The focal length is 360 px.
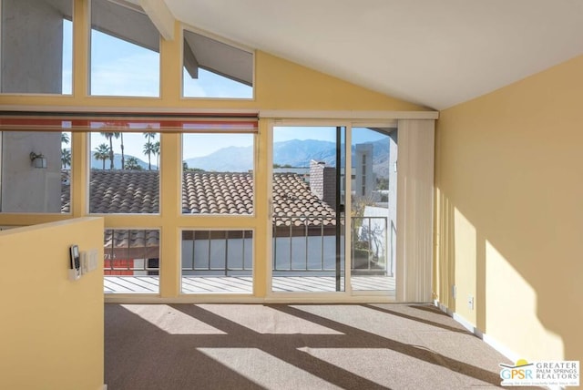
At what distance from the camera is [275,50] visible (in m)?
3.72

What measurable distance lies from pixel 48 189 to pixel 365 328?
3575mm

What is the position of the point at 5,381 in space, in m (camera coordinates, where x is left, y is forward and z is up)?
(1.10, 1.39, -0.71)

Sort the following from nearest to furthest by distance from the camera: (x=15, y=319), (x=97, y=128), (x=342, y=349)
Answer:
(x=15, y=319)
(x=342, y=349)
(x=97, y=128)

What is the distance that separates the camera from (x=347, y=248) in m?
3.96

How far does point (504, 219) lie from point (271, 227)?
7.17 feet

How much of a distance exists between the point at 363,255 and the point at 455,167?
1.33 metres

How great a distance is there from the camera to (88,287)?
202 cm

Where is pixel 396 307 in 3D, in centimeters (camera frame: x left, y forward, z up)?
(-109, 377, -117)

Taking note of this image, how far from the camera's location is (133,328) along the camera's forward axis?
317cm

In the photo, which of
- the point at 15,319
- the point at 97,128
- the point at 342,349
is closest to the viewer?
the point at 15,319

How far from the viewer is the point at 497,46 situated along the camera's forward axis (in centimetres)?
226

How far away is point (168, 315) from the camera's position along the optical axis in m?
3.49

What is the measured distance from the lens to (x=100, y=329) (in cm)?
219

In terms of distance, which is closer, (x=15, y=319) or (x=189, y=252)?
(x=15, y=319)

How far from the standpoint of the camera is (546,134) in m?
2.31

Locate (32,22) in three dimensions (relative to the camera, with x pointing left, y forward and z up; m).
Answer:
(2.82, 3.96, 1.88)

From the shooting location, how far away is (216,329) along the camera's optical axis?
3164 millimetres

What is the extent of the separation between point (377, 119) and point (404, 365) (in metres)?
2.43

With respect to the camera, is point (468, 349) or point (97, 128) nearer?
point (468, 349)

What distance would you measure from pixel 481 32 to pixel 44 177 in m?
4.26

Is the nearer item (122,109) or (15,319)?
(15,319)

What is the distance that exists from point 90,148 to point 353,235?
3.00 meters
